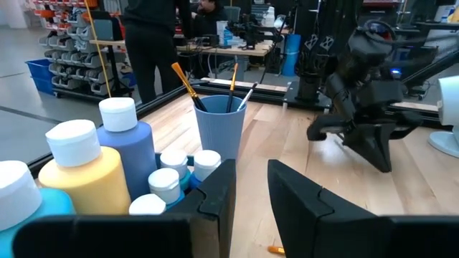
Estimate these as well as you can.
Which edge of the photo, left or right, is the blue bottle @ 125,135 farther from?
Right.
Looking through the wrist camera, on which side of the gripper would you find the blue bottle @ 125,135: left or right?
Left.
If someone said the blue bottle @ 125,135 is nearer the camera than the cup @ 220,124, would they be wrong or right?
Right.
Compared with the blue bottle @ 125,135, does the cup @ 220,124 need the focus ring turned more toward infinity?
Yes.
